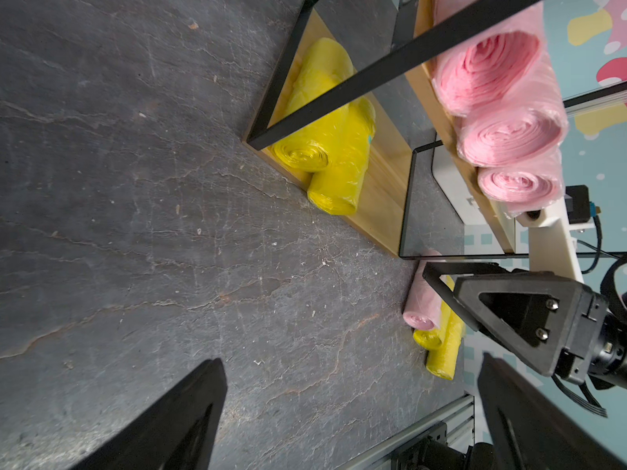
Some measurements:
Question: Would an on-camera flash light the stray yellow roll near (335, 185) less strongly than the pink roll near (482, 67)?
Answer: yes

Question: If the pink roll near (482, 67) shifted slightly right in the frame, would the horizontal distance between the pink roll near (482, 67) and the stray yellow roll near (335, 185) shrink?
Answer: no

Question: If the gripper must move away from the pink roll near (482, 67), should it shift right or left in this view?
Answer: left

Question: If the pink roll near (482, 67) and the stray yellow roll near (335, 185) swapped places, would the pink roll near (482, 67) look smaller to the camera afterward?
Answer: yes

